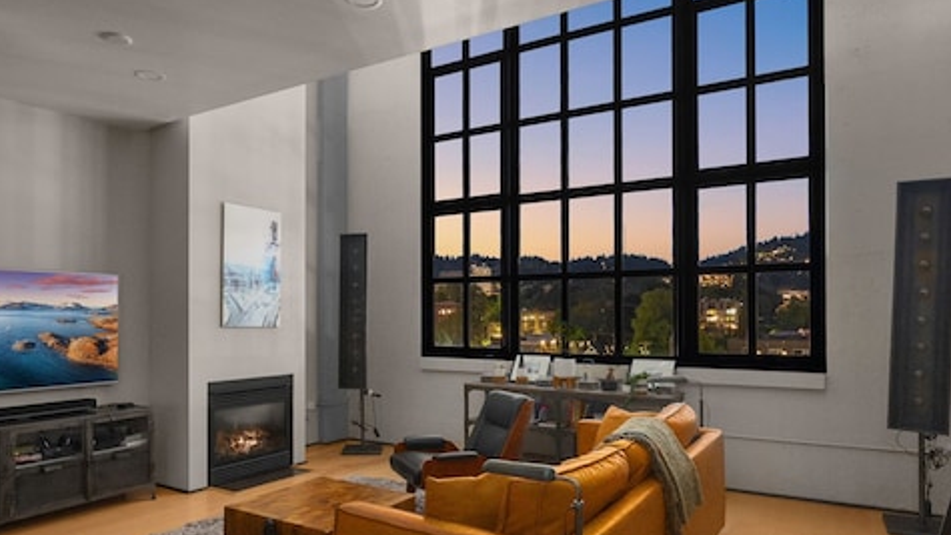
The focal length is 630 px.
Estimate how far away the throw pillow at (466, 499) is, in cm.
211.7
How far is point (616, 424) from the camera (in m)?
3.486
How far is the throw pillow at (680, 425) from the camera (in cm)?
333.2
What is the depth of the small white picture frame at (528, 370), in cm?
575.0
